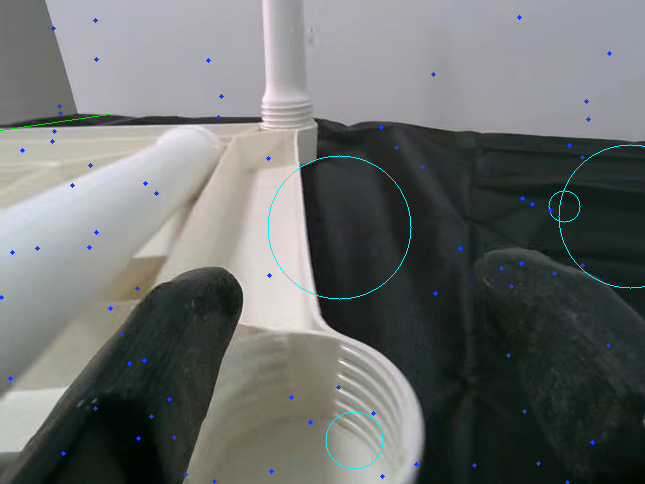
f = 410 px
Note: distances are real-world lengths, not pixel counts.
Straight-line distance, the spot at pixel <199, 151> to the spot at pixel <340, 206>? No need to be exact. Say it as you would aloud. ten centimetres
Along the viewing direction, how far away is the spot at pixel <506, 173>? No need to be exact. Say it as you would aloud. thirty-five centimetres
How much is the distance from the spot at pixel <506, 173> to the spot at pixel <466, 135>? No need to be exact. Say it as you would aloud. ten centimetres
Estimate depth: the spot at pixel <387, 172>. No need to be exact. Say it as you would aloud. thirty-four centimetres
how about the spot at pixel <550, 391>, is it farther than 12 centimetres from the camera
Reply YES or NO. NO
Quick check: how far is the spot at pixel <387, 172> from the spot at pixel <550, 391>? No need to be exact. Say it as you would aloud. twenty-eight centimetres
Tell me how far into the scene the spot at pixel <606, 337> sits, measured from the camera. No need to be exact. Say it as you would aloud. six centimetres
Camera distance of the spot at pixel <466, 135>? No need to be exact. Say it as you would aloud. forty-three centimetres
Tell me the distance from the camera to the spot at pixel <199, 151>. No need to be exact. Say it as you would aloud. twenty-five centimetres
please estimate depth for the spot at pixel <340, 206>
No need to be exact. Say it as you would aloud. twenty-nine centimetres
